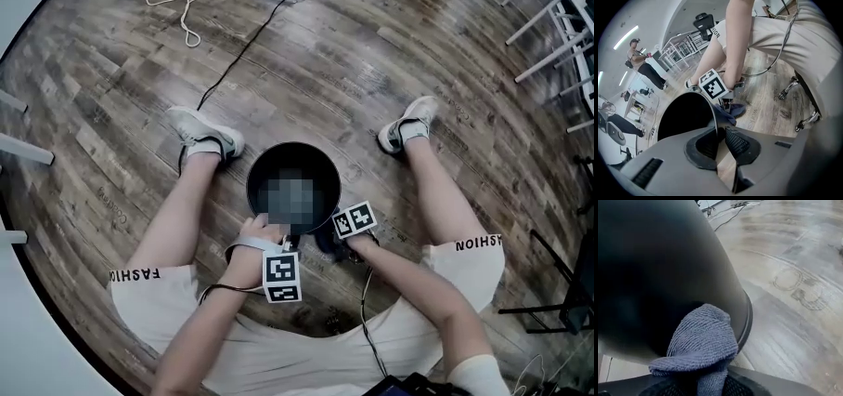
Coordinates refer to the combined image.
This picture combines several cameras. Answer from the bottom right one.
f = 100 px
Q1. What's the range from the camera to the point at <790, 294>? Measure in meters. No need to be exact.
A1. The depth is 0.16 meters.

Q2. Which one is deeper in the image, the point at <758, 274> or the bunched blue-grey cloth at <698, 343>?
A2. Looks like the point at <758, 274>.

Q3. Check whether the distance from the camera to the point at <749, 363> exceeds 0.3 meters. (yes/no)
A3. No.

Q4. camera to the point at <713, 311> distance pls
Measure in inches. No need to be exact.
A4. About 3 inches.

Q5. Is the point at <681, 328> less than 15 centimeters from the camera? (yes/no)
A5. Yes.

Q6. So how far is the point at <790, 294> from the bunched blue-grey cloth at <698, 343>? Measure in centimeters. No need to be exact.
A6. Approximately 17 centimeters.

